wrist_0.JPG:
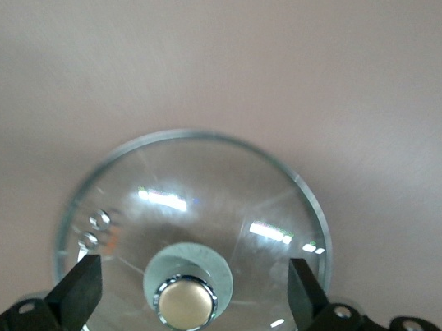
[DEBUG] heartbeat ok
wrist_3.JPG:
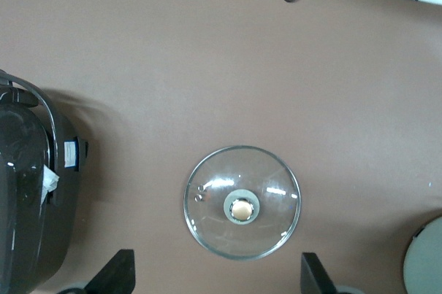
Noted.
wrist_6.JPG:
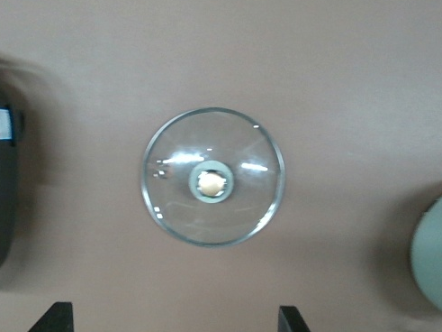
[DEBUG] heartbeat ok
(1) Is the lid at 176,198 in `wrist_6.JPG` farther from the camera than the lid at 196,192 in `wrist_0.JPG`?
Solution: Yes
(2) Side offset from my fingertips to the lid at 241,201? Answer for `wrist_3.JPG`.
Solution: Right: 2.1 centimetres
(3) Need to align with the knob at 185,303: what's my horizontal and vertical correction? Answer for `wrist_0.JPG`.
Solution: Left: 1.0 centimetres / down: 4.7 centimetres
